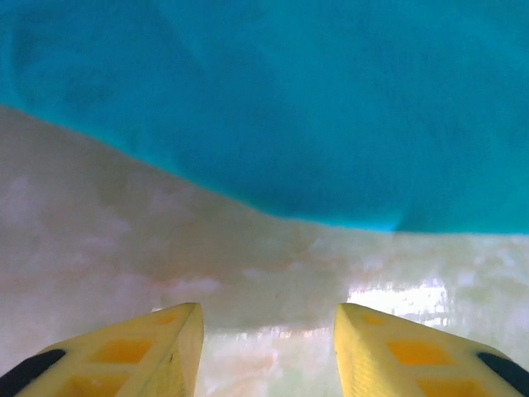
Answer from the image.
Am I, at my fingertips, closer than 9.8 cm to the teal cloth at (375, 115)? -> Yes
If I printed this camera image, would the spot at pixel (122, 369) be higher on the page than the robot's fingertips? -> No
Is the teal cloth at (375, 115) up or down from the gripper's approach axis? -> Up
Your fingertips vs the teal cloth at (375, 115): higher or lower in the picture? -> Lower
